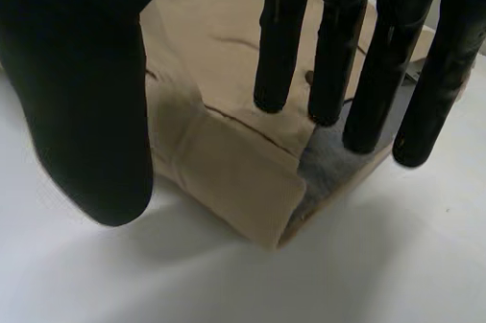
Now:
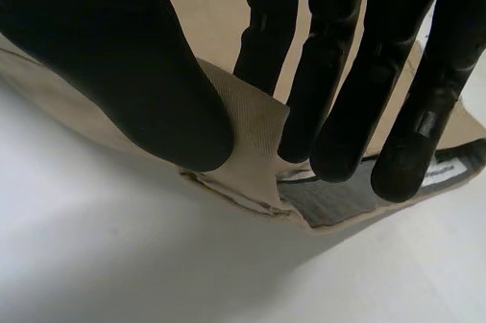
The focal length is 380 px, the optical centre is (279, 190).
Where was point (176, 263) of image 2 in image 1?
out of view
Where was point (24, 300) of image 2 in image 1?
out of view
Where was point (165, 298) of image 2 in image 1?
out of view
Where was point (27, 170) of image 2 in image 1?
out of view
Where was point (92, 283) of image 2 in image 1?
out of view
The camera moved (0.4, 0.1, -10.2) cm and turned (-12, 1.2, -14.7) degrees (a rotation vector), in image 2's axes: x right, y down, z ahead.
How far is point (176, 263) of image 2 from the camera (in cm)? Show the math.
Same point in image 1: out of view, so can't triangulate
Depth ≈ 18.4 cm
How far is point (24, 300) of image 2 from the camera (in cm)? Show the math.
Same point in image 1: out of view, so can't triangulate
Depth ≈ 14.8 cm
